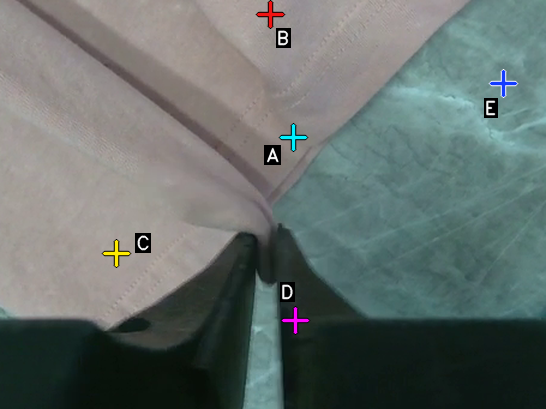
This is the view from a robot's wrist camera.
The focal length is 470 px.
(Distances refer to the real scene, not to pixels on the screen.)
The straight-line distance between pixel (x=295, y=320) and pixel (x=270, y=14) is ten centimetres.
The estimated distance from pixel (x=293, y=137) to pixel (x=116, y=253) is eight centimetres.
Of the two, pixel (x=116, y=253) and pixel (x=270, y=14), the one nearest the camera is pixel (x=270, y=14).
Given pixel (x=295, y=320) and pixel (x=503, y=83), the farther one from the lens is pixel (x=503, y=83).
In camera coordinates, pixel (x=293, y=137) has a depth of seventeen centimetres.
